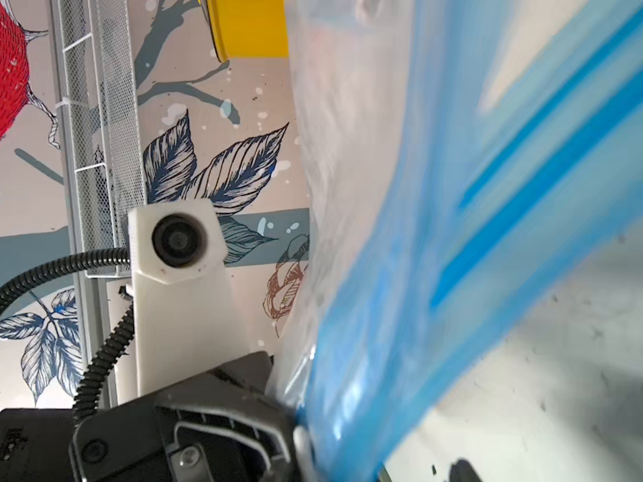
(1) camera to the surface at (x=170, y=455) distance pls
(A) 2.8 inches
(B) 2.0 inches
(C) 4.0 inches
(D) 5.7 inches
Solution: D
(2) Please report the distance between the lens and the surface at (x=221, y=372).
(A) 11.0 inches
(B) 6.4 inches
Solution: B
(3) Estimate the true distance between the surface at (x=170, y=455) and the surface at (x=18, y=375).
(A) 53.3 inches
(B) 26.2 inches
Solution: B
